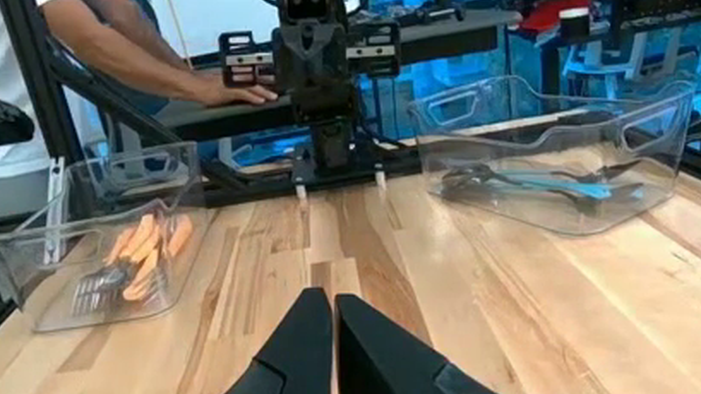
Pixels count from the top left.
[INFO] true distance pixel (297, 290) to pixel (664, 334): 280 millimetres
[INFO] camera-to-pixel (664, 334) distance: 382 millimetres
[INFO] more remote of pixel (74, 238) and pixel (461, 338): pixel (74, 238)
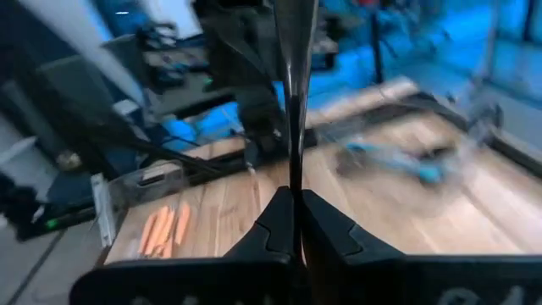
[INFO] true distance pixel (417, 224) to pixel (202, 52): 358 millimetres
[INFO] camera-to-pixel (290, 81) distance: 94 millimetres
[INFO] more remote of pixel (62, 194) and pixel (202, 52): pixel (62, 194)
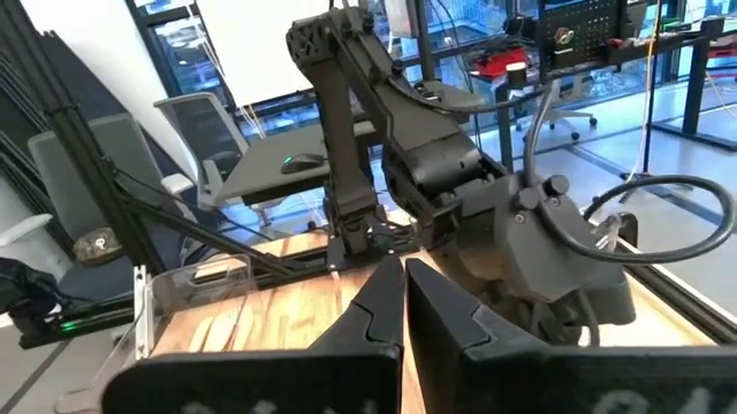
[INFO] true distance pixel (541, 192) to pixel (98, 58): 3584 millimetres
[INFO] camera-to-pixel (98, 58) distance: 2808 millimetres
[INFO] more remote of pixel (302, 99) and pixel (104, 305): pixel (302, 99)
